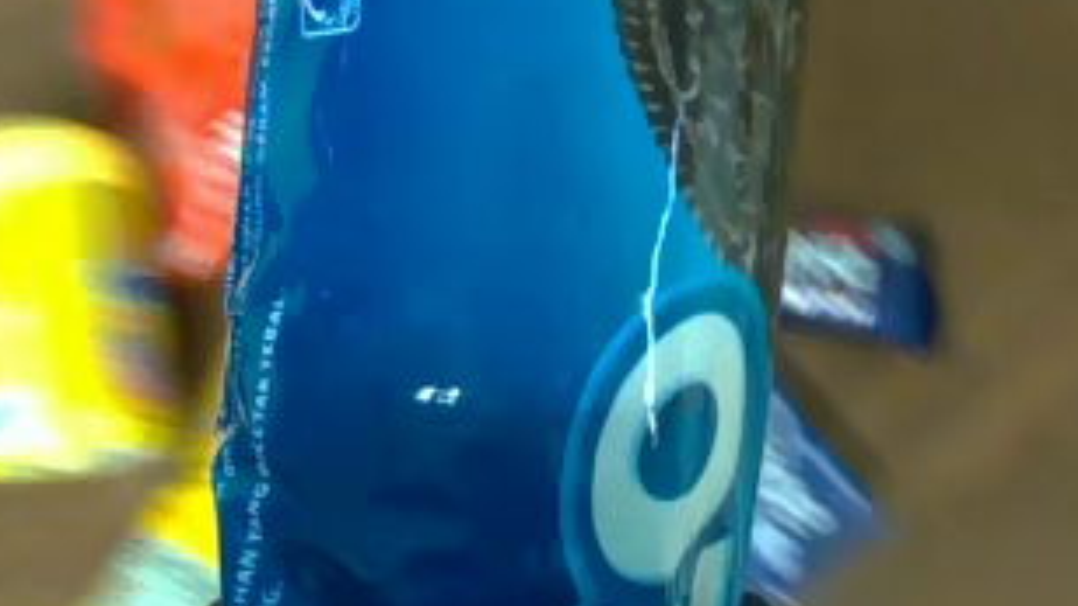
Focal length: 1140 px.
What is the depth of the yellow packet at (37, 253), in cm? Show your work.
Actual size ≈ 9.8 cm
Opposite edges: (17, 119), (70, 473)
Apparent size = sqrt((70 - 17)^2 + (473 - 119)^2) = 358 px
Depth = focal length * actual size / apparent size = 1140 * 9.8 / 358 = 31.2 cm
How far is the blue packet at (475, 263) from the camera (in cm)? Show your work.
Actual size ≈ 3.8 cm
Opposite edges: (239, 240), (776, 294)
Apparent size = sqrt((776 - 239)^2 + (294 - 240)^2) = 540 px
Depth = focal length * actual size / apparent size = 1140 * 3.8 / 540 = 8.0 cm
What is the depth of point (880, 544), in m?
0.305
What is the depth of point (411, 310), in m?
0.073
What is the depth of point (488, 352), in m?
0.072
